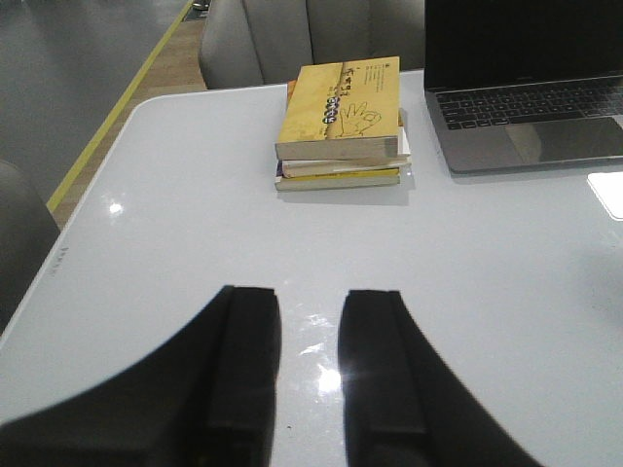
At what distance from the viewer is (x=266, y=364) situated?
0.286 ft

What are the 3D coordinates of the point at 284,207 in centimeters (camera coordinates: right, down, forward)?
(-3.3, -0.5, 57.5)

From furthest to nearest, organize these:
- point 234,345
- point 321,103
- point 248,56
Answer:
point 248,56
point 321,103
point 234,345

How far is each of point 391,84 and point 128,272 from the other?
40.1cm

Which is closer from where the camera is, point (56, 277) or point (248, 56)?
point (56, 277)

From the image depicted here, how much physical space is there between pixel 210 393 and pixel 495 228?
478 mm

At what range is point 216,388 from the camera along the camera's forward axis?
81mm

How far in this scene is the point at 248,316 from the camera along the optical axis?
4.05 inches

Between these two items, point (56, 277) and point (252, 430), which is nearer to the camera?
point (252, 430)

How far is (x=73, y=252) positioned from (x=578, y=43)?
730mm

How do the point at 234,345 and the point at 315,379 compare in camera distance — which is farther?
the point at 315,379

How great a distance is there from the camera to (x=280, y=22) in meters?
1.022

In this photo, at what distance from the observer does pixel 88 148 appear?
2261 mm

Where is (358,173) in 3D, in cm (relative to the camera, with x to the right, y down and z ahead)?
(5.6, -4.7, 58.1)

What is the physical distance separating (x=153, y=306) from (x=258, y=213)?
0.161m

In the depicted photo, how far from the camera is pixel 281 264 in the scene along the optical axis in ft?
1.656

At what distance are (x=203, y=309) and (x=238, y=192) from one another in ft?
1.683

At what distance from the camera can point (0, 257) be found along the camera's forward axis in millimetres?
675

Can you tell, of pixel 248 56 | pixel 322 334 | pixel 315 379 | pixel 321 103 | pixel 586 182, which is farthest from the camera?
pixel 248 56

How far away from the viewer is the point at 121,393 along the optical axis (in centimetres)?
7.0

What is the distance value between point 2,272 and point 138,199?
24.0 cm

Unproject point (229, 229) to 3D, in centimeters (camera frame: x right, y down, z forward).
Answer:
(-9.7, 2.0, 55.7)

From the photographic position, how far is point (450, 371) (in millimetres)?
86
